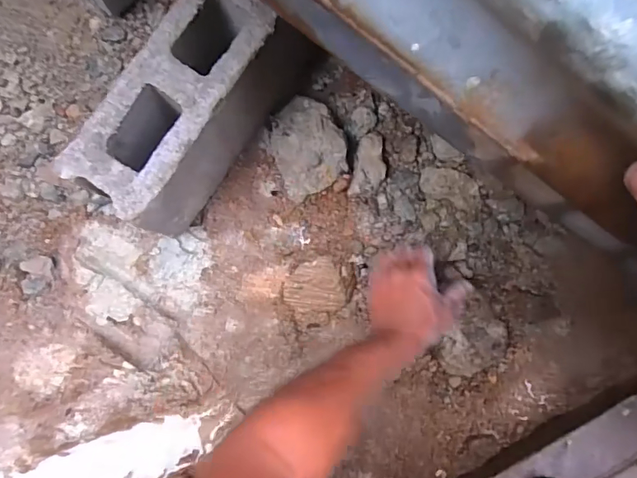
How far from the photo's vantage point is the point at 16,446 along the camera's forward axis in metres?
0.610

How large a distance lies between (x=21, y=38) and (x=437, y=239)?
0.637 m

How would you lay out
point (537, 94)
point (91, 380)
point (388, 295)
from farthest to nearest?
1. point (91, 380)
2. point (388, 295)
3. point (537, 94)

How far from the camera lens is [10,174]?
2.048ft

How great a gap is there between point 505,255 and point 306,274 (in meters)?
0.291

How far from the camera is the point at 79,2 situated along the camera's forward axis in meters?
0.632

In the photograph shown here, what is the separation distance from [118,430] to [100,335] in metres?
0.129

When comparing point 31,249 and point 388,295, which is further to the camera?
point 31,249

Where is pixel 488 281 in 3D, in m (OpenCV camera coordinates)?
(0.241, 0.060, 0.650)

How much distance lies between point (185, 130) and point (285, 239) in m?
0.231

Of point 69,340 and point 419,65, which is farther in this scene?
point 69,340

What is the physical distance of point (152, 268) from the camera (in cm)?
62.9

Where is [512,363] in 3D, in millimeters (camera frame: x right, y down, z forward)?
(268, 171, 631)

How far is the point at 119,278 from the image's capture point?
632 millimetres

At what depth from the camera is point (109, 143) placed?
1.475ft

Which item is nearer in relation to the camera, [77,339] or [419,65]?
[419,65]

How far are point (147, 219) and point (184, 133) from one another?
92mm

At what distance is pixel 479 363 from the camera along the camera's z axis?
1.969 feet

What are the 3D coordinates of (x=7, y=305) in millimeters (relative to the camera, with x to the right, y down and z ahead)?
(-421, 90, 622)

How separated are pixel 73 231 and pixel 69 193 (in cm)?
5.4

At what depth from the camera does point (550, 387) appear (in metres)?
0.632

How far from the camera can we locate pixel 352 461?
0.593 meters

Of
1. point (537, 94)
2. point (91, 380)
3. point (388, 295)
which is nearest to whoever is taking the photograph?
point (537, 94)
